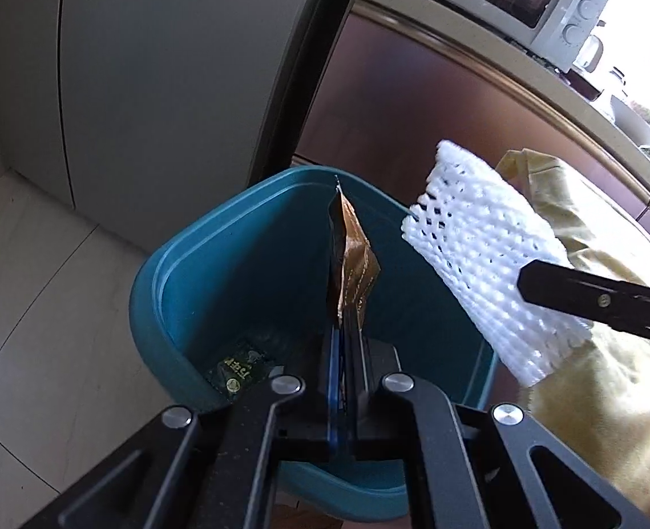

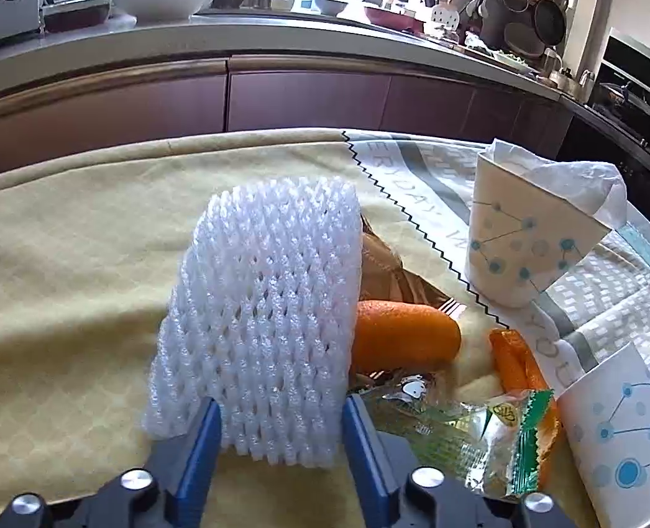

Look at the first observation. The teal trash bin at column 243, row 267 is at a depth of 10 in.
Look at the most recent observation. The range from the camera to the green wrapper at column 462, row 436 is 5 in.
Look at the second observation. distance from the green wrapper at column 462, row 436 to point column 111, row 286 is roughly 7 in
